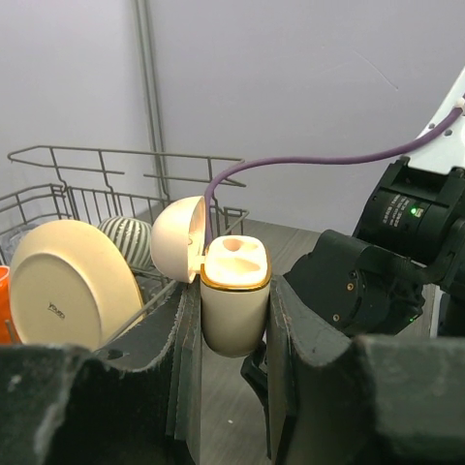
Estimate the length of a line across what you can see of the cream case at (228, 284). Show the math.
Physical size: about 5.1 cm
Endpoints: (174, 202), (262, 334)
Size in the image = sqrt((262 - 174)^2 + (334 - 202)^2) = 159 px
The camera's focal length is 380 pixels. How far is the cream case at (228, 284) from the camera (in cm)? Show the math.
Depth = focal length * physical size / size in the image = 380 * 5.1 / 159 = 12.2 cm
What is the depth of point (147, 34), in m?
0.911
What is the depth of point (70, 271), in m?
0.374
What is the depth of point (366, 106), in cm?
74.9
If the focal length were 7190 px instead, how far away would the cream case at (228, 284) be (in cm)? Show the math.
Depth = focal length * physical size / size in the image = 7190 * 5.1 / 159 = 230.6 cm
